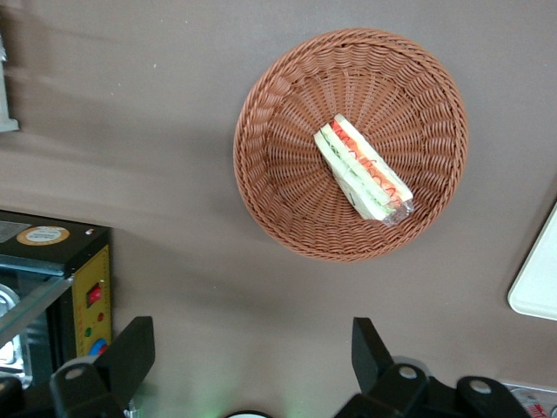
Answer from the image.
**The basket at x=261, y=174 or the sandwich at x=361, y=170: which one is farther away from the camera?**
the basket

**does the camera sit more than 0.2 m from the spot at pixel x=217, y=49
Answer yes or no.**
yes

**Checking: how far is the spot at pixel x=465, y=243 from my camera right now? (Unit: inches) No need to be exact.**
20 in

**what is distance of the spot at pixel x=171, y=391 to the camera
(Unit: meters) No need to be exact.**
0.65 m

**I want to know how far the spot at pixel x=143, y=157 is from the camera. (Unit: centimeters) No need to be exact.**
49 cm

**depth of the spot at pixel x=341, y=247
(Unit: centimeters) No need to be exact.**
48 cm

